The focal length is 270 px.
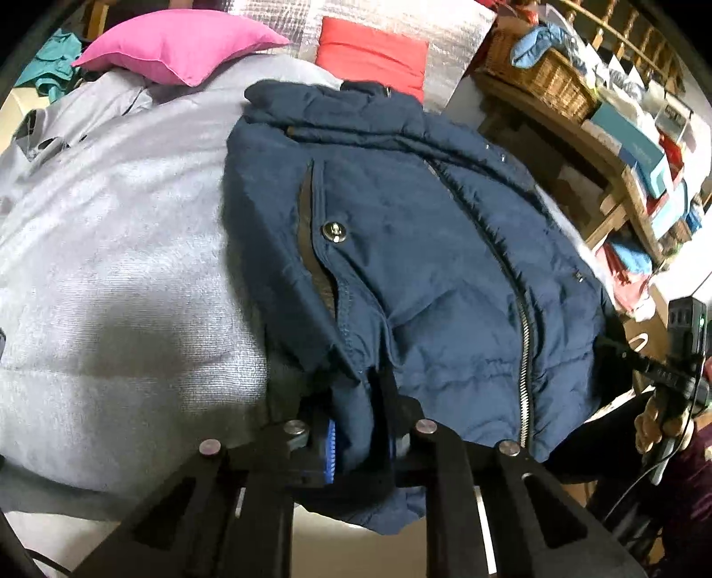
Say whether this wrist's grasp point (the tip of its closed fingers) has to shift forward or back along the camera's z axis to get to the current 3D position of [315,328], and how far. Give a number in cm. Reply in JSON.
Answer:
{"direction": "back", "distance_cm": 2.1}

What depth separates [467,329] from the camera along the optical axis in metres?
0.155

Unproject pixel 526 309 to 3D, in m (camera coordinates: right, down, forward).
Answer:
(0.141, 0.003, 0.195)

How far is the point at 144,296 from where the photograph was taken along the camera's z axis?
4.82 inches

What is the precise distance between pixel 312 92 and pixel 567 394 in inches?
16.93

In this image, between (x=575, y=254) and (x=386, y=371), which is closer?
(x=386, y=371)

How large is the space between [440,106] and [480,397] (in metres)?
1.227

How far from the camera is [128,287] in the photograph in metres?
0.121

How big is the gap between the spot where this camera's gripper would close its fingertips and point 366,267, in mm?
59

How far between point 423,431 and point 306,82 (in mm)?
686

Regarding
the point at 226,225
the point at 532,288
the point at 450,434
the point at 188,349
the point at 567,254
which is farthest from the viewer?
the point at 567,254

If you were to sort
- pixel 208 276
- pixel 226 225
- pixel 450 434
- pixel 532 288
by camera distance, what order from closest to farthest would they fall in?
pixel 450 434
pixel 208 276
pixel 226 225
pixel 532 288

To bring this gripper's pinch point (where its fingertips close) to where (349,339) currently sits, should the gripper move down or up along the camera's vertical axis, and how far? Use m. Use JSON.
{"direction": "up", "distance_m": 0.020}

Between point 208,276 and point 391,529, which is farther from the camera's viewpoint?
point 208,276

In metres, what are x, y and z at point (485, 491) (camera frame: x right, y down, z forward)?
(0.039, 0.057, 0.062)

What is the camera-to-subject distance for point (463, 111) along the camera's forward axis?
0.949 metres

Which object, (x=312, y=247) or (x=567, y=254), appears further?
(x=567, y=254)

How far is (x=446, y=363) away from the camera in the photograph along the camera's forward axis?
0.143 m

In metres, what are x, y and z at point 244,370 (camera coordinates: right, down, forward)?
(-0.056, 0.033, 0.128)

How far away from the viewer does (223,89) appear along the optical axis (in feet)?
1.108

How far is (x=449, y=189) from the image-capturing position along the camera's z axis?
275mm

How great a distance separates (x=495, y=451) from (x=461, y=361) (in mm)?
83

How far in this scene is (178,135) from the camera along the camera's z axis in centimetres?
21.8

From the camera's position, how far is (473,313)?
164 millimetres

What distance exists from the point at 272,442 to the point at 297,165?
20.8 cm

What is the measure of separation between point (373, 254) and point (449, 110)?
1.222 meters

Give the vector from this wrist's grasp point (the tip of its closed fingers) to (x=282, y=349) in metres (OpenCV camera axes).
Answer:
(-0.036, -0.013, 0.001)
